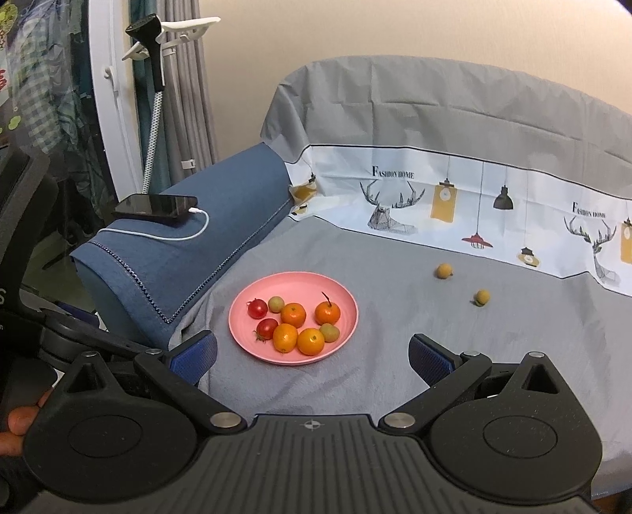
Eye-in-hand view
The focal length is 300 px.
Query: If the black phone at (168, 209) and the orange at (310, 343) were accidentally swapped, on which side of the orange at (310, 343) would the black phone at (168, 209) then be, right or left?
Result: Right
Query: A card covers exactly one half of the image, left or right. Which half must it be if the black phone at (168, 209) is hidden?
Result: Left
